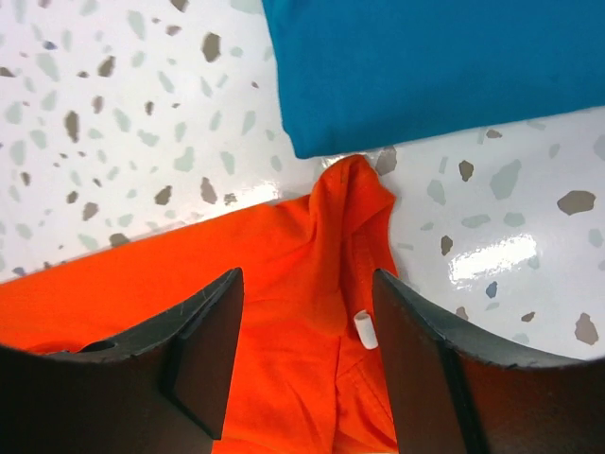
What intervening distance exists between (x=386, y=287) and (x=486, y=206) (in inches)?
5.51

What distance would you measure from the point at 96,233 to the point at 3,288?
5.05 inches

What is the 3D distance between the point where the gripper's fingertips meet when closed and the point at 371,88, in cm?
10.8

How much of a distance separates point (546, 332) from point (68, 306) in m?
0.383

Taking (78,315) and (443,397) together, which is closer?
(443,397)

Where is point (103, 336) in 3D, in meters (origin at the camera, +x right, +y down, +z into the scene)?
(-0.185, 0.092, 0.329)

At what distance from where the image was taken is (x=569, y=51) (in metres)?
0.185

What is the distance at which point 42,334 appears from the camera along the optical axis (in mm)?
351

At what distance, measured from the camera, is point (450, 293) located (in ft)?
0.808

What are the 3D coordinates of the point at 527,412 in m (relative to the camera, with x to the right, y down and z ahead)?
(0.029, 0.024, 0.049)

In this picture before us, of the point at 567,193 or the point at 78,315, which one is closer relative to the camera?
the point at 567,193

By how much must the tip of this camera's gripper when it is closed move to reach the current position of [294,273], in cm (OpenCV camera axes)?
(-0.9, 1.0, 10.6)

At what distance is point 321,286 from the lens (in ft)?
0.808

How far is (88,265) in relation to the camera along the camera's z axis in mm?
319

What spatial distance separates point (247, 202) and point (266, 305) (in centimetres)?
7.6

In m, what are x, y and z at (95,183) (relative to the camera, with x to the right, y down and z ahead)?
(-0.178, -0.041, 0.307)

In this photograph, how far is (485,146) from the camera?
224 millimetres

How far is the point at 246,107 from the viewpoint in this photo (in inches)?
10.23

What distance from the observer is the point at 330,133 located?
0.199m

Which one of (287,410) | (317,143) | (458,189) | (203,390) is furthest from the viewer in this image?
(287,410)

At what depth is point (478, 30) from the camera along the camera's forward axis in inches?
7.40

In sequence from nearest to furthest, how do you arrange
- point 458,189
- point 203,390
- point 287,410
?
point 203,390 → point 458,189 → point 287,410

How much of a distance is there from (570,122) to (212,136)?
0.750 feet

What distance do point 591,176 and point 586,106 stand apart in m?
0.040

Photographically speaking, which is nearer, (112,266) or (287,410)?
(287,410)

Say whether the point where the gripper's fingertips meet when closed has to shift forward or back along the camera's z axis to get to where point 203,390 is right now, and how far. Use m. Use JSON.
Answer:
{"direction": "back", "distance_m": 0.055}

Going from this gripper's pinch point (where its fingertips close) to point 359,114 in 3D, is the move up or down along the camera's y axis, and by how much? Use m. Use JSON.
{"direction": "up", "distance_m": 0.079}
